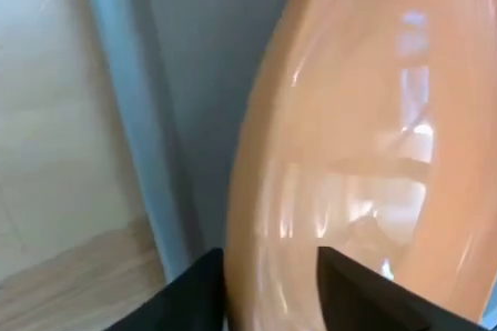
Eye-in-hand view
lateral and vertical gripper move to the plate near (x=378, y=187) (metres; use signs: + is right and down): 0.05, -0.01
